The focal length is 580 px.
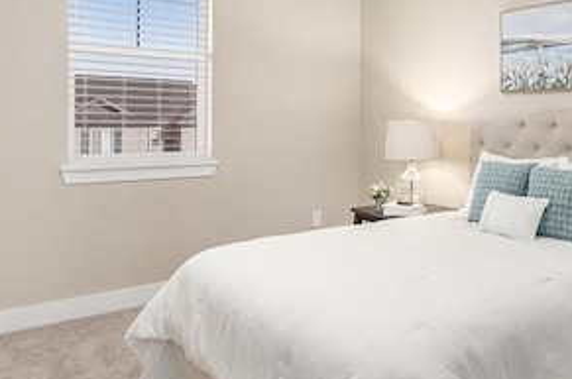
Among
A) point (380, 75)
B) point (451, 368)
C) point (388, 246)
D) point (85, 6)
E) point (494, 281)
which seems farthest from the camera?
point (380, 75)

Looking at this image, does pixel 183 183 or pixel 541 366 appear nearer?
pixel 541 366

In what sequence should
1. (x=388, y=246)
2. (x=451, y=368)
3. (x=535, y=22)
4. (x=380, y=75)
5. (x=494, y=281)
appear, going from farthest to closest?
(x=380, y=75) → (x=535, y=22) → (x=388, y=246) → (x=494, y=281) → (x=451, y=368)

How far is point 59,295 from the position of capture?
13.0ft

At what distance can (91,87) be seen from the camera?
3.95m

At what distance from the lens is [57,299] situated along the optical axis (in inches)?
156

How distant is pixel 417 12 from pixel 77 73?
7.59ft

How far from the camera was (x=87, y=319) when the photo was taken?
400 cm

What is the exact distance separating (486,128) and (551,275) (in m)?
1.73

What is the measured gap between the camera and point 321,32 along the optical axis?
4.65 meters

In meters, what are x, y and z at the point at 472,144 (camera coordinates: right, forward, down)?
(1.25, 3.75, -0.29)

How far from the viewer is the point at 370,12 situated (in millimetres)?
4705

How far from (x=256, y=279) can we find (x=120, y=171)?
2.08 metres

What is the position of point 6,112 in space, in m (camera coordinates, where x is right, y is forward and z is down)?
(-1.51, 3.70, -0.46)

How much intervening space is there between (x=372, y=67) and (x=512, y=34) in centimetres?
149

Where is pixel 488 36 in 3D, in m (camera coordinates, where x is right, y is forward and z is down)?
(1.34, 3.65, -1.02)

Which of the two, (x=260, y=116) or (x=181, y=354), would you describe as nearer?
(x=181, y=354)

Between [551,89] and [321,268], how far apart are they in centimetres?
192

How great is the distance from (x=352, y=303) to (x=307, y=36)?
3.13 meters

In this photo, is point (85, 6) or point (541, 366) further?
point (85, 6)

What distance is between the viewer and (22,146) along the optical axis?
3.76m

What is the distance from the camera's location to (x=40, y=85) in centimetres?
377

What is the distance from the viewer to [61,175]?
3874 millimetres
